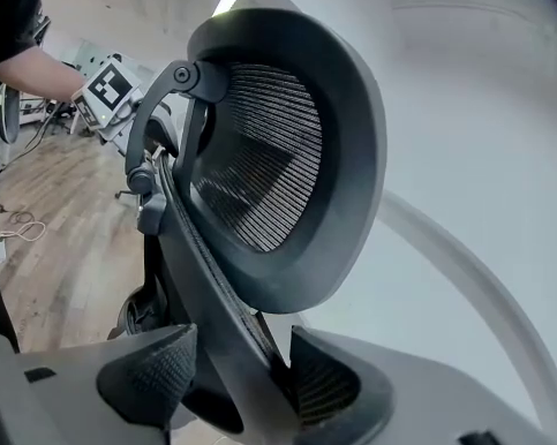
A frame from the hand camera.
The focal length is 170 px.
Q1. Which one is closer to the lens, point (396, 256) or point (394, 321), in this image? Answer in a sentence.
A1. Checking point (396, 256) against point (394, 321), the one with less depth is point (394, 321).

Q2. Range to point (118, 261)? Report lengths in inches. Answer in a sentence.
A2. The camera sees point (118, 261) at a depth of 36.9 in.

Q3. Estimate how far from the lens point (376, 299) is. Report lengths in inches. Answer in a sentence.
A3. Point (376, 299) sits 40.5 in from the camera.

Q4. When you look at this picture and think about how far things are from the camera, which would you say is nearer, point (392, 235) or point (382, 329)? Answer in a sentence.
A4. In the depth comparison of point (392, 235) and point (382, 329), the closer one is point (382, 329).

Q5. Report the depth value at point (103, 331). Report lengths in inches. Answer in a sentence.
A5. From the viewpoint of this photo, point (103, 331) is 20.9 in away.

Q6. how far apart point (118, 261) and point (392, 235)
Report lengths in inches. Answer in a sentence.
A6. The Euclidean distance from point (118, 261) to point (392, 235) measures 77.6 in.

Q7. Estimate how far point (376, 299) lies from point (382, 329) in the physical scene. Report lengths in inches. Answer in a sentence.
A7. From point (382, 329) to point (376, 299) it is 7.7 in.

